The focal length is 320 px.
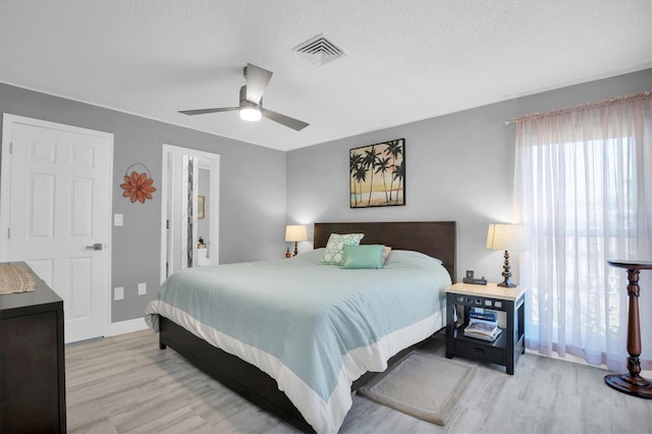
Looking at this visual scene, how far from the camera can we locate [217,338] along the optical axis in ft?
7.34

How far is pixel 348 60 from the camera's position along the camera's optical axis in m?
2.47

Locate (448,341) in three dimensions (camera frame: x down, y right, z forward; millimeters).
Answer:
(1120, 1102, 2898)

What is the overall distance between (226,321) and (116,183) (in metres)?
2.40

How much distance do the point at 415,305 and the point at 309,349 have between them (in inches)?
47.2

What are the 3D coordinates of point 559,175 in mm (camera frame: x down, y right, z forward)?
(-364, 2062, 2848)

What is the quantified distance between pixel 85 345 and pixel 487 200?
4299 mm

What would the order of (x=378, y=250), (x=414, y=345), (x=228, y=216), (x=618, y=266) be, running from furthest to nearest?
(x=228, y=216), (x=378, y=250), (x=414, y=345), (x=618, y=266)

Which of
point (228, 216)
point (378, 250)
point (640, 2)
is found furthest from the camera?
point (228, 216)

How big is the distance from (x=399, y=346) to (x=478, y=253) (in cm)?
160

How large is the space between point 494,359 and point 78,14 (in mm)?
3816

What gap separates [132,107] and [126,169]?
0.69 m

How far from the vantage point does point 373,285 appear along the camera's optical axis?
7.68 feet

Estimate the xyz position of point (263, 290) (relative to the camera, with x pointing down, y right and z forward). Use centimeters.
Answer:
(51, -43, 223)

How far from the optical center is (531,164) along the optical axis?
9.87ft

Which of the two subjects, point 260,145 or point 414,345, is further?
point 260,145

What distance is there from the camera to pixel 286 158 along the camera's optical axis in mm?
5473

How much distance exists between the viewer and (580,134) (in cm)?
276

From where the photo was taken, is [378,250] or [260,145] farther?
[260,145]

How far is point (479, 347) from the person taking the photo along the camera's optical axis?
9.00 ft

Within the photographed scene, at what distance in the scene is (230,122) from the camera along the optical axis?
402 centimetres

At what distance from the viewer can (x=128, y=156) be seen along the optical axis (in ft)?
12.1

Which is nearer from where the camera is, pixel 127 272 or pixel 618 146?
pixel 618 146
